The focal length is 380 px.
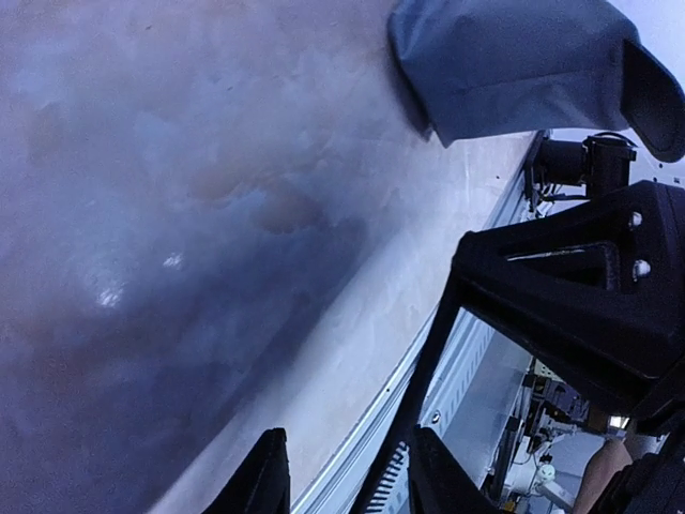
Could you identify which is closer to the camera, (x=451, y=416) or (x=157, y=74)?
(x=157, y=74)

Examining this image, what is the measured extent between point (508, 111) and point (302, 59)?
8.7 cm

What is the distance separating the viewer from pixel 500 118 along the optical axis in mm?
144

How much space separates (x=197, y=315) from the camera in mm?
92

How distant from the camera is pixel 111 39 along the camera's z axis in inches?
2.38

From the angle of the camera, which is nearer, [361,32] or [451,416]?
[361,32]

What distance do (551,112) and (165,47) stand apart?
0.453ft

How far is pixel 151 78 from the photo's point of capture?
71mm

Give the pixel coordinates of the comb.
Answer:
(391, 483)

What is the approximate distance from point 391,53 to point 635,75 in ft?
0.323

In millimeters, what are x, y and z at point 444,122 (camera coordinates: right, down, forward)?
(46, -61, 161)

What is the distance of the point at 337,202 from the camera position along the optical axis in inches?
5.19

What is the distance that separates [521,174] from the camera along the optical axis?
0.391 m

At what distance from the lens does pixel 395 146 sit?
15.8cm

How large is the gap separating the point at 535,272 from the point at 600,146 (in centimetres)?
41.7

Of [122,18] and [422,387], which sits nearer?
[122,18]

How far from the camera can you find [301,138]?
112 millimetres

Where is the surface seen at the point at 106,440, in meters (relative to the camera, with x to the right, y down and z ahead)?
(-0.057, 0.044, 0.072)
